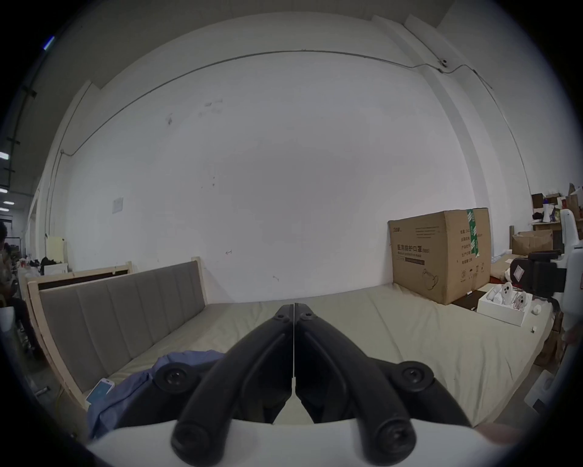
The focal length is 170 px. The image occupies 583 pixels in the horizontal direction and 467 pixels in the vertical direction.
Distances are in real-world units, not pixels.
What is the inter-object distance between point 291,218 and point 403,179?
103.2 cm

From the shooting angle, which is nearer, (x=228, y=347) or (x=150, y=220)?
(x=228, y=347)

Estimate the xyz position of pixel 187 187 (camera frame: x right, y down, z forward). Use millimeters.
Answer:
(-878, -398, 1259)

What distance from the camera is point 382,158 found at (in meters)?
1.261

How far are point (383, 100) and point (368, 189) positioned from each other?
108.7 cm

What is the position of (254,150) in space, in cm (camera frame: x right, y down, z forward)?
(-30.1, -66.9, 126.8)

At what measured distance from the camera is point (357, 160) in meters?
1.264

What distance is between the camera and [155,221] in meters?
1.246

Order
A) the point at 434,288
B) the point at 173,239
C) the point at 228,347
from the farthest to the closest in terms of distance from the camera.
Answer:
the point at 173,239, the point at 434,288, the point at 228,347

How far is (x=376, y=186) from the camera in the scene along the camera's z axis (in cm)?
125.7

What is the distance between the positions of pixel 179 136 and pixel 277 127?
0.977 metres

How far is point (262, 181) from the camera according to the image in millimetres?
1259

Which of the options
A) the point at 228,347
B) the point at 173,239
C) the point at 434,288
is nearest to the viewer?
the point at 228,347

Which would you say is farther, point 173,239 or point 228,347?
point 173,239

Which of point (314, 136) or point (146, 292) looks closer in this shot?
point (146, 292)

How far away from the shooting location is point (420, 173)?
49.22 inches

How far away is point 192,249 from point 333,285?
44.77 inches

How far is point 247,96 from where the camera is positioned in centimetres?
128.7

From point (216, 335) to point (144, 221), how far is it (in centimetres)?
130.0

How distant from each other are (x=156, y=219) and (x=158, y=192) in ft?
0.821

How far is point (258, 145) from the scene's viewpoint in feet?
4.164

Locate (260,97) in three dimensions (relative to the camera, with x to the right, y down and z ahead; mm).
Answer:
(-293, -1286, 1285)

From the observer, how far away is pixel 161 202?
1.253 m
